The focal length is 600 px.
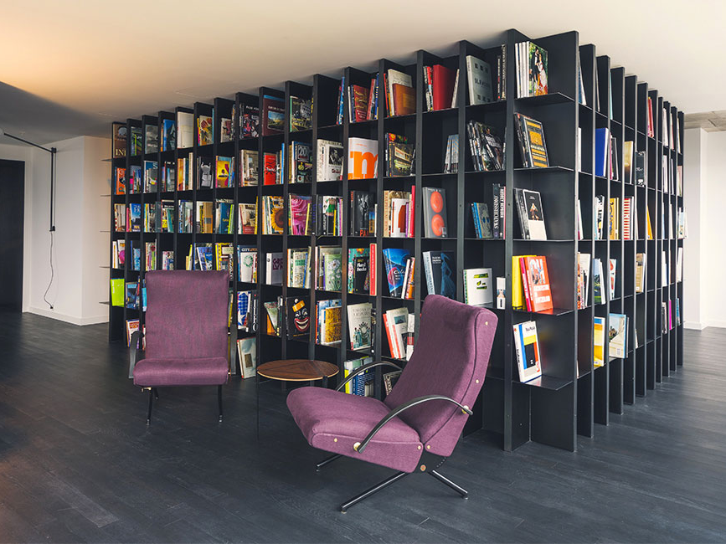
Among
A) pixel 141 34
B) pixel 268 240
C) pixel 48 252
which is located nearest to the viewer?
pixel 141 34

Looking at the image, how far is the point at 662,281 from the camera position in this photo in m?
5.72

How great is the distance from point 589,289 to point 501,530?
2.00 metres

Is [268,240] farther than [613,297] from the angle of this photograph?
Yes

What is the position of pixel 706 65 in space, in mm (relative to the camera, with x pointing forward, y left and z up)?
(4675, -2591, 1561)

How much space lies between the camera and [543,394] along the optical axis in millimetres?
4101

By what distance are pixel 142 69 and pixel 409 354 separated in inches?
124

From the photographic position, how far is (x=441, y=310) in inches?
134

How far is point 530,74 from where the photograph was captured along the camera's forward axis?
12.7ft

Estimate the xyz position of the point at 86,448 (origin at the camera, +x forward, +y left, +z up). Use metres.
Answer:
(3.68, 1.73, -1.10)

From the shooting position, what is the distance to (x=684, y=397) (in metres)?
5.22

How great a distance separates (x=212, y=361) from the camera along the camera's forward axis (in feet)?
14.2

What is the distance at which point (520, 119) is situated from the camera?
3806 millimetres

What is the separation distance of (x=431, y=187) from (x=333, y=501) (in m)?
2.43

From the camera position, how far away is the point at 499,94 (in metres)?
3.95

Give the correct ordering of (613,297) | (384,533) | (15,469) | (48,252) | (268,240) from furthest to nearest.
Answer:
1. (48,252)
2. (268,240)
3. (613,297)
4. (15,469)
5. (384,533)

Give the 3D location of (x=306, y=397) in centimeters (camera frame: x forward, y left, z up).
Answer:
(329, 31, -69)

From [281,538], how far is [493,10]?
3.05 meters

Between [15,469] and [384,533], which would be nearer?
[384,533]

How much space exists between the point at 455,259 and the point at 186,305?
2.11 meters

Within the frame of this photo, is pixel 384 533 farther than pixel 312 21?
No

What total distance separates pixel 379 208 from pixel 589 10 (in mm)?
1856

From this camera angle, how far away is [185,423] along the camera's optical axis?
4.20m
